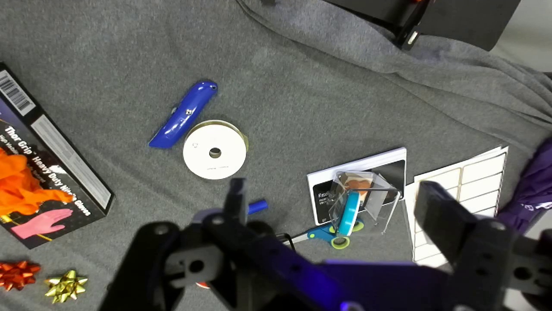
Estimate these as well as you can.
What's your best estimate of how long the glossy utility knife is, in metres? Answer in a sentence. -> The length of the glossy utility knife is about 0.136 m.
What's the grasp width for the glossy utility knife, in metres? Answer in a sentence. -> A grasp on the glossy utility knife requires a jaw opening of about 0.032 m.
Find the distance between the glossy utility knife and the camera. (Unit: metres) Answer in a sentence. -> Relative to the camera, the glossy utility knife sits at a depth of 0.486 m.
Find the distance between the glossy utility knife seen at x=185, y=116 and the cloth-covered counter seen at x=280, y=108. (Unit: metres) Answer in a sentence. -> Taking depth into account, the glossy utility knife and the cloth-covered counter are 0.153 m apart.
